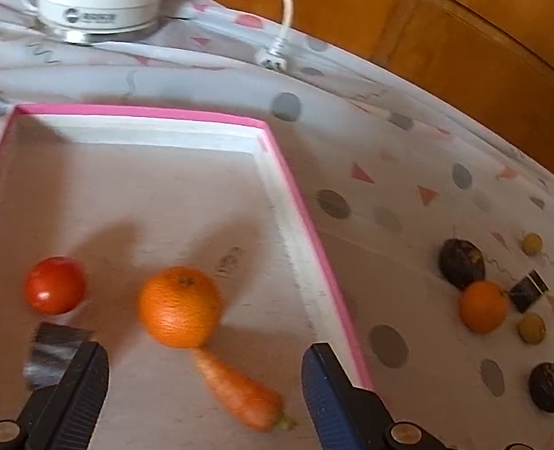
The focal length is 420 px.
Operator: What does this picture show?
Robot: It shows a robot gripper above a pink-rimmed tray of fruit and vegetables, with more small items on the patterned cloth beside it.
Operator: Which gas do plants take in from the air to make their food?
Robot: Plants take in carbon dioxide.
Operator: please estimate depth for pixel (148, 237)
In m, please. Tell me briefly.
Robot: The range from the camera to pixel (148, 237) is 0.236 meters.
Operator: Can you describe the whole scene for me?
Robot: A pale tray with a pink rim sits on a white cloth patterned with grey dots and reddish triangles, and it holds an orange fruit, a carrot, a red tomato and a dark block-like piece. More small items, including an orange fruit and dark round things, lie on the cloth to the right. Two dark gripper fingers reach in from the bottom, and there is a brown wooden surface at the top right.
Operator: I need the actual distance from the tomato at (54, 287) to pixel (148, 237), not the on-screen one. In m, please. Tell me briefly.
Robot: The real-world distance between the tomato at (54, 287) and pixel (148, 237) is approximately 0.074 meters.
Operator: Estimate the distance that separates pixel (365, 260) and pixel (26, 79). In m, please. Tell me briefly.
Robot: The real-world distance between pixel (365, 260) and pixel (26, 79) is approximately 0.316 meters.
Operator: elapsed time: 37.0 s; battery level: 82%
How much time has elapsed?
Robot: 37.0 s
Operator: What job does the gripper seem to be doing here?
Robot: It seems to be moving fruit and vegetables into or out of the tray.
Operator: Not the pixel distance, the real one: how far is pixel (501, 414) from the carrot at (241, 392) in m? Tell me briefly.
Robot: distance from pixel (501, 414) to the carrot at (241, 392) is roughly 0.205 meters
